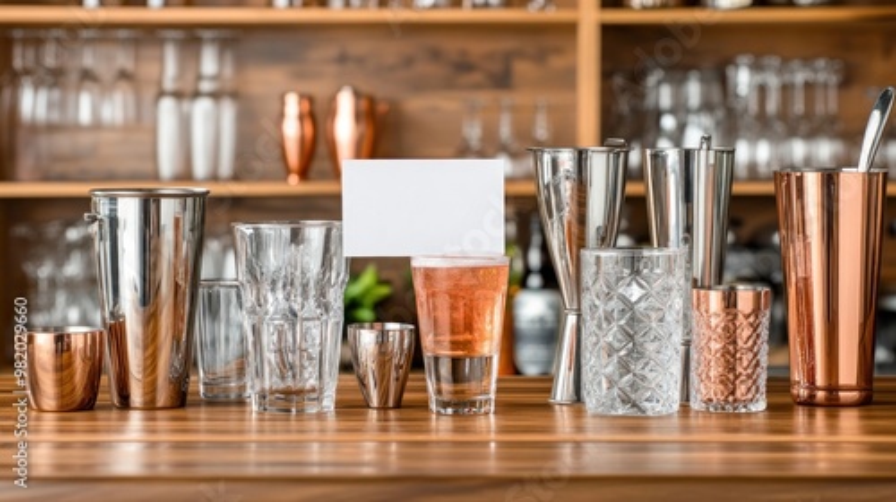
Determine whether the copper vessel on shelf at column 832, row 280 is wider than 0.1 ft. Yes.
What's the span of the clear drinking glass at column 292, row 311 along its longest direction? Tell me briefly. I'd put the clear drinking glass at column 292, row 311 at 0.5 ft.
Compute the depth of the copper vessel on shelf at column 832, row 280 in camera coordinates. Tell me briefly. Its depth is about 5.6 ft.
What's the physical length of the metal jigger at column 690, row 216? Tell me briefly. Approximately 0.6 ft.
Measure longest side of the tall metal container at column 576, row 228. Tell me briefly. 0.6 ft.
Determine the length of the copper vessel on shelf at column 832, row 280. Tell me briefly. Looks like 0.6 ft.
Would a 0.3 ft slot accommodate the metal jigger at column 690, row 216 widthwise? Yes.
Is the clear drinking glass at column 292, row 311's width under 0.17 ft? No.
